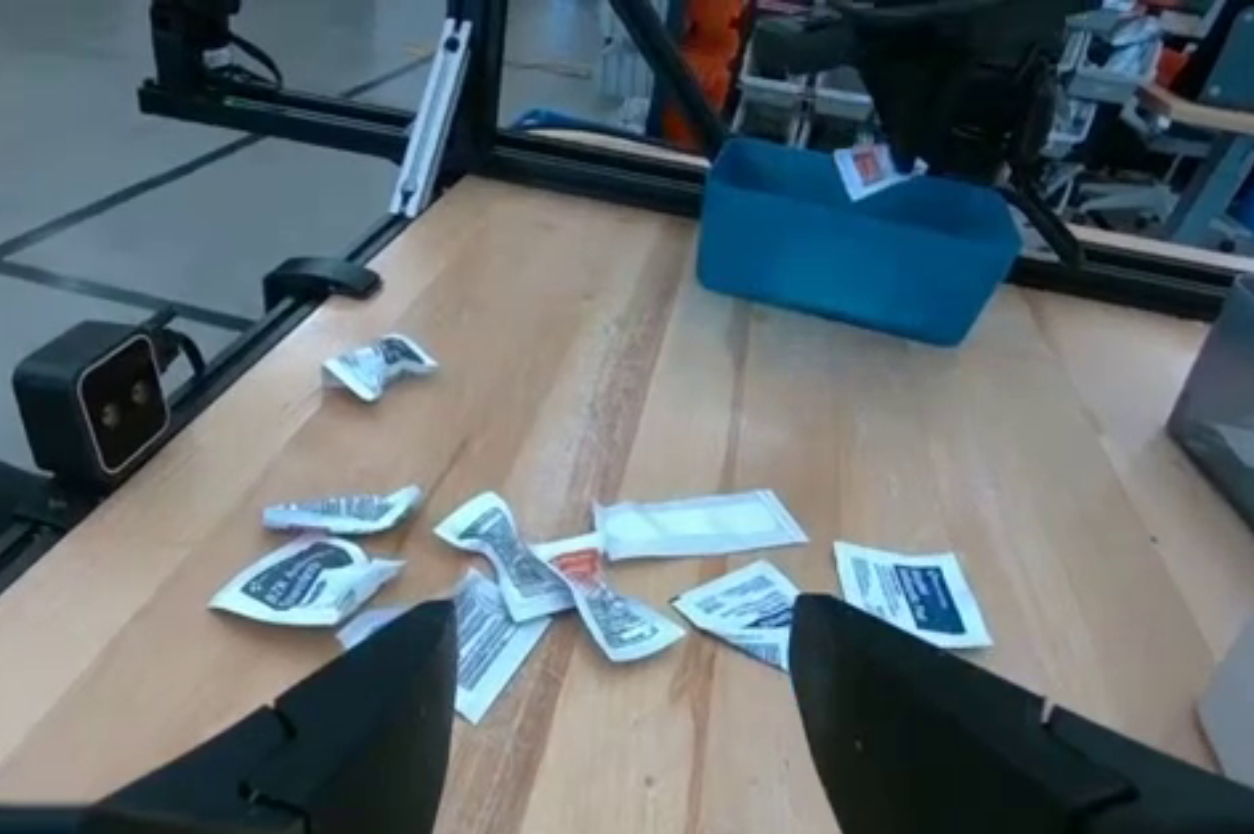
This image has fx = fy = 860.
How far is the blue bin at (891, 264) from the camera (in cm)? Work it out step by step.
Physical size ≈ 17.7 cm
Edges: (704, 204), (1006, 277)
Apparent size = √((1006 − 704)² + (277 − 204)²) = 311 px
Depth = focal length × physical size ÷ apparent size = 860 × 17.7 ÷ 311 = 48.9 cm
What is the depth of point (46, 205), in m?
2.483
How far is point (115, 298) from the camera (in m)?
2.093
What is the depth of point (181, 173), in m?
2.806
